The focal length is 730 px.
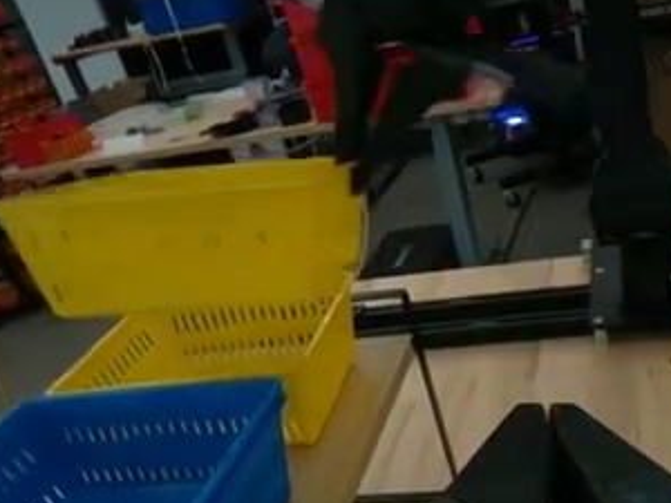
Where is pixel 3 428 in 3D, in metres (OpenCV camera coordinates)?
(-0.155, 0.086, 0.378)

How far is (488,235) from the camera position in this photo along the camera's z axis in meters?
3.05

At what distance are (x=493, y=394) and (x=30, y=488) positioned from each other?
39.6 centimetres

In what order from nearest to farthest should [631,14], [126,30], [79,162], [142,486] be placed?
1. [142,486]
2. [631,14]
3. [79,162]
4. [126,30]

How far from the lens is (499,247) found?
2.93 meters

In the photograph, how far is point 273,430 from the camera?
34.5cm

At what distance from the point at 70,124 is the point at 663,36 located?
86.45 inches

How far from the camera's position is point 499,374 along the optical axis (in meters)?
0.68

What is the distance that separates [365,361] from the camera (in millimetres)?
477

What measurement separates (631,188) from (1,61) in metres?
4.66

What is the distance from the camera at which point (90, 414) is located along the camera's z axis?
0.38 metres

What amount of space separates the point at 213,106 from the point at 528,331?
8.081 ft

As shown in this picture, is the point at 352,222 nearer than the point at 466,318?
Yes

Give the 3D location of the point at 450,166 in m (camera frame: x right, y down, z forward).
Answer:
(0.417, -0.303, 2.598)

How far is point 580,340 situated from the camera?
0.69 meters

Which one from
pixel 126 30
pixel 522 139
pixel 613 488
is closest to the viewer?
pixel 613 488

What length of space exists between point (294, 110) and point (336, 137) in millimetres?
2231

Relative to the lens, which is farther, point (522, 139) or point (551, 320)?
point (522, 139)

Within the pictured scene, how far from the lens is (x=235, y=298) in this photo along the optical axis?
388mm

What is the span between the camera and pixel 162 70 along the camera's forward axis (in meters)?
4.78

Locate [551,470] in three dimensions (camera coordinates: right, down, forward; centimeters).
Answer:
(2.7, 2.7, 8.5)

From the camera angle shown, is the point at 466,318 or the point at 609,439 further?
the point at 466,318

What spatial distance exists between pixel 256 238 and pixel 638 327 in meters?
0.44
